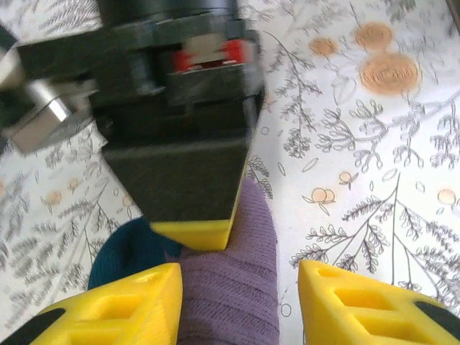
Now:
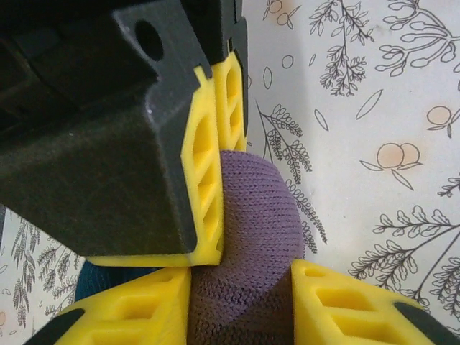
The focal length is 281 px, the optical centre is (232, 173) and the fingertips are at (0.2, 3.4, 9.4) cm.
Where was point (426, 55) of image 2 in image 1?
[341, 144]
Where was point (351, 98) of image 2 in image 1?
[300, 159]
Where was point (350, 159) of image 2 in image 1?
[296, 194]
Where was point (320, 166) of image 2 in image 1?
[278, 196]
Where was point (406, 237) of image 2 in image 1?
[323, 242]
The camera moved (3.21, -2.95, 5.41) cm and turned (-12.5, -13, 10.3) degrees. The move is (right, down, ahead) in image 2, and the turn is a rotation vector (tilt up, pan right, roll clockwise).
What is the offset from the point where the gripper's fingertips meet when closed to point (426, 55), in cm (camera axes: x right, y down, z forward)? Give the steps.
Same point in image 1: (341, 144)
Lens distortion: small, but the point shifts too little to triangulate reliably
Depth by eye ≈ 10.2 cm
Right of the camera = (x - centre x) × depth / focal length = (426 - 232) × 10.2 / 281 = 7.0 cm
Down from the camera = (y - centre y) × depth / focal length = (55 - 173) × 10.2 / 281 = -4.3 cm
Offset = (right, down, depth) - fingertips = (7.0, -4.3, 10.2) - (0.2, 3.4, 9.4) = (6.8, -7.7, 0.8) cm
Between the fingers? no
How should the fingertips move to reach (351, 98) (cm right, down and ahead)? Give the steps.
Same point in image 1: (300, 159)
Lens distortion: small
Without the rotation = (300, 159) rotated by (12.5, 13, -10.3) degrees = (367, 72)
Disparity in y = 72 - 98 = -26 px
Pixels from centre = 72 - 173 = -101 px
Depth = (focal length × move down - pixels from centre × move ahead) / disparity = (281 × (-2.95) - (-101) × 5.41) / (-26) = (-828.95 - (-546.41)) / (-26) = -282.54 / (-26) = 10.9 cm
Right of the camera = (x - centre x) × depth / focal length = (351 - 232) × 10.9 / 281 = 4.6 cm
Down from the camera = (y - centre y) × depth / focal length = (98 - 173) × 10.9 / 281 = -2.9 cm
Offset = (right, down, depth) - fingertips = (4.6, -2.9, 10.9) - (0.2, 3.4, 9.4) = (4.4, -6.3, 1.5) cm
Between the fingers? no
